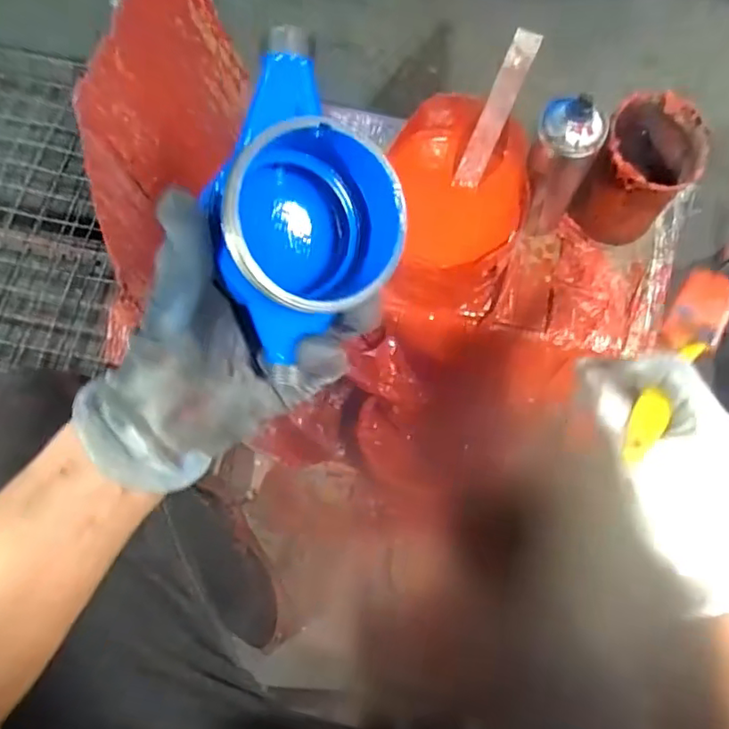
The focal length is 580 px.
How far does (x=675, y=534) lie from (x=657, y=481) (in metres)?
0.03

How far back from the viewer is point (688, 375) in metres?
0.35

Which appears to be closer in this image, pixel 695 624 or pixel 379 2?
pixel 695 624

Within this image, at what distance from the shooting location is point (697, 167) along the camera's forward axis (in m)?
0.60

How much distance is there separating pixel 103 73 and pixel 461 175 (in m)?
0.34

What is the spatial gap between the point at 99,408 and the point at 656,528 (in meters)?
0.32

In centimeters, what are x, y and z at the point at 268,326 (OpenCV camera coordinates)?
(-4.5, -1.8, 27.6)

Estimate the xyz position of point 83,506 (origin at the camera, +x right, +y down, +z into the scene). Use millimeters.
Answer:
(-138, 70, 286)

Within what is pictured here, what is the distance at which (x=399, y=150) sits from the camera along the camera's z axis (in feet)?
1.91

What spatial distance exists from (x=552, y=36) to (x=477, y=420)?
0.76 metres

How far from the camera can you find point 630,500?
356 millimetres

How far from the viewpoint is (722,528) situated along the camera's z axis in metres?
0.35

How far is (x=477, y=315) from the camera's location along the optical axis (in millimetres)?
644

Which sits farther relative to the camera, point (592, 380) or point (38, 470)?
point (592, 380)

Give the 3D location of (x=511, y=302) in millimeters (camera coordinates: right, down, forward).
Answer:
(165, -69, 652)

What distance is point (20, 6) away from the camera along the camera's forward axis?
105.6 cm

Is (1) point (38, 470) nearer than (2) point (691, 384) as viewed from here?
Yes

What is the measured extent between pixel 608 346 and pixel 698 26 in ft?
2.94

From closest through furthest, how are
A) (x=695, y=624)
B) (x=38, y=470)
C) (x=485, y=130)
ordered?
(x=38, y=470)
(x=695, y=624)
(x=485, y=130)

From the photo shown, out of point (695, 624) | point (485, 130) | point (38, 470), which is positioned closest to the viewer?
point (38, 470)

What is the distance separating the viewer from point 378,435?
0.80 meters

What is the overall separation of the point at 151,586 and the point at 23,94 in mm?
817

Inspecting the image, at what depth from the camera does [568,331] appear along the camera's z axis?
644mm
